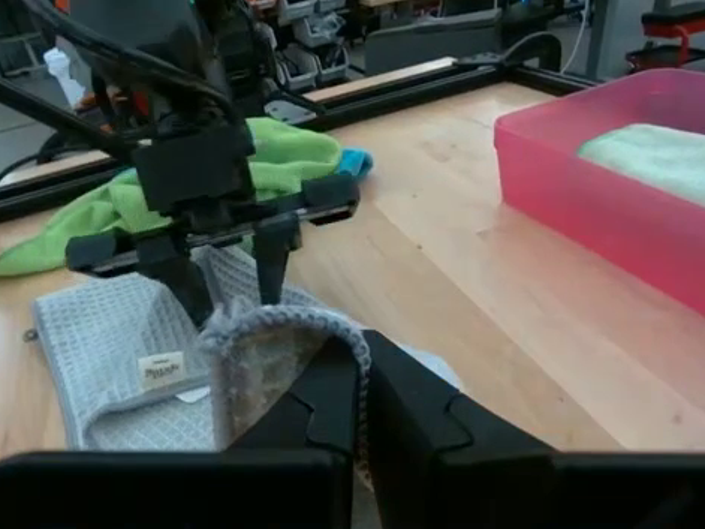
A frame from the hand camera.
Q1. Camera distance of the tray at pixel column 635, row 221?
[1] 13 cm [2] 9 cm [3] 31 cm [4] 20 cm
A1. 3

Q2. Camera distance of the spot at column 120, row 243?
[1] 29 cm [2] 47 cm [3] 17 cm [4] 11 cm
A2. 1

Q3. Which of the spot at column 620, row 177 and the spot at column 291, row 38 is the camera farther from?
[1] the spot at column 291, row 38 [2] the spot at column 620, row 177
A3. 1

